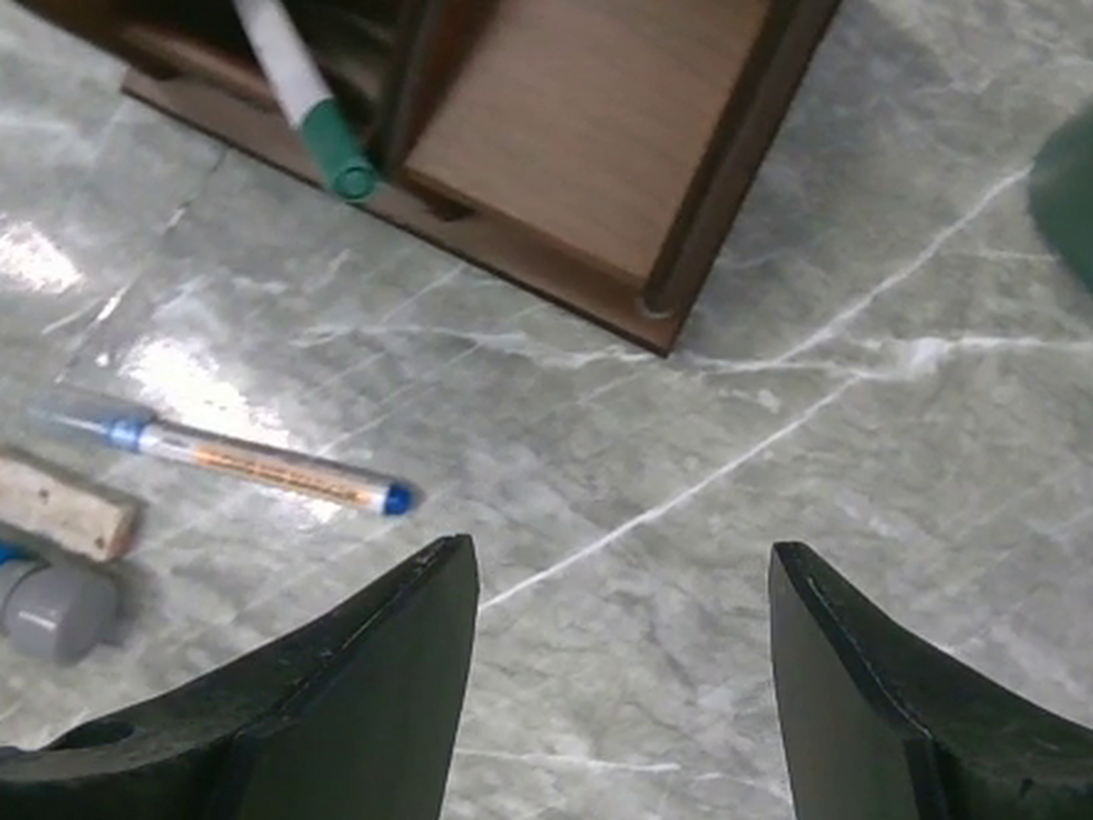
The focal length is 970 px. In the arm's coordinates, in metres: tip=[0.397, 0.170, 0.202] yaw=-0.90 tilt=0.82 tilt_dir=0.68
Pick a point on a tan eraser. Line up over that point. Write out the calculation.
Tan eraser: pixel (11, 488)
Going straight down, the gripper lands at: (646, 462)
Offset right in the image ≈ -0.217 m
Offset up in the image ≈ -0.009 m
Image right, in the arm's axes = (cos(yaw), sin(yaw)) = (cos(-0.90), sin(-0.90)) = (0.622, -0.783)
Image up, in the arm's axes = (-sin(yaw), cos(yaw)) = (0.783, 0.622)
Move = offset right · image right + offset up · image up = -0.217 · (0.622, -0.783) + (-0.009) · (0.783, 0.622) = (-0.142, 0.164) m
Goal = tip + move = (0.397, 0.170) + (-0.142, 0.164) = (0.255, 0.334) m
Distance to move = √((-0.142)² + 0.164²) = 0.217 m
Lined up before the move (within 0.02 m)? 0.217 ≥ 0.02, so no
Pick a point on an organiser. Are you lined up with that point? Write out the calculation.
Organiser: pixel (569, 65)
Going straight down, the gripper lands at: (646, 462)
Offset right in the image ≈ -0.017 m
Offset up in the image ≈ 0.106 m
Image right, in the arm's axes = (cos(yaw), sin(yaw)) = (cos(-0.90), sin(-0.90)) = (0.622, -0.783)
Image up, in the arm's axes = (-sin(yaw), cos(yaw)) = (0.783, 0.622)
Move = offset right · image right + offset up · image up = -0.017 · (0.622, -0.783) + 0.106 · (0.783, 0.622) = (0.072, 0.079) m
Goal = tip + move = (0.397, 0.170) + (0.072, 0.079) = (0.469, 0.249) m
Distance to move = √(0.072² + 0.079²) = 0.107 m
Lined up (within 0.02 m)? 0.107 ≥ 0.02, so no
